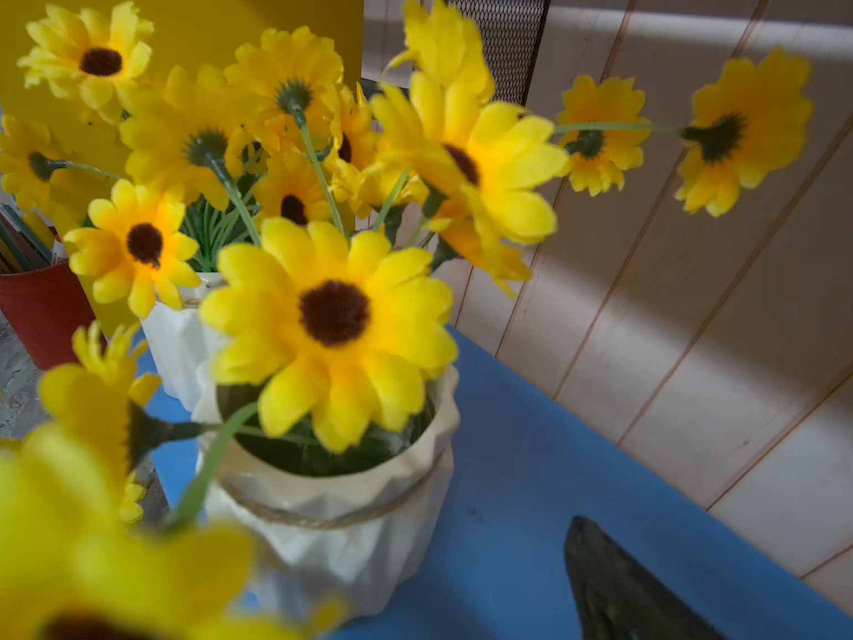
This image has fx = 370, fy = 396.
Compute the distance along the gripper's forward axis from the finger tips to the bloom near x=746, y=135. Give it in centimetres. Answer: about 5.6 centimetres
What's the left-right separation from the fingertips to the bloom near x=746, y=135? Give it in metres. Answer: right: 0.102 metres
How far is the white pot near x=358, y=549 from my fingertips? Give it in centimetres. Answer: about 1.4 centimetres
